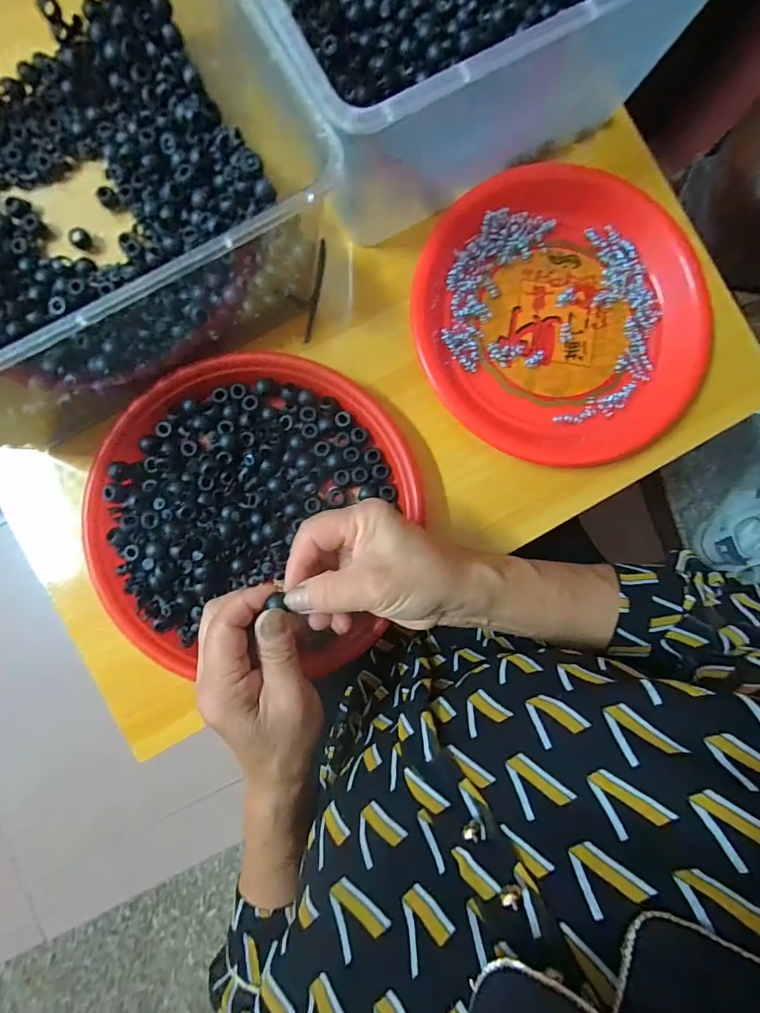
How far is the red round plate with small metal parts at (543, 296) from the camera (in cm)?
35.3
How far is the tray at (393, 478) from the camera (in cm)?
33.6
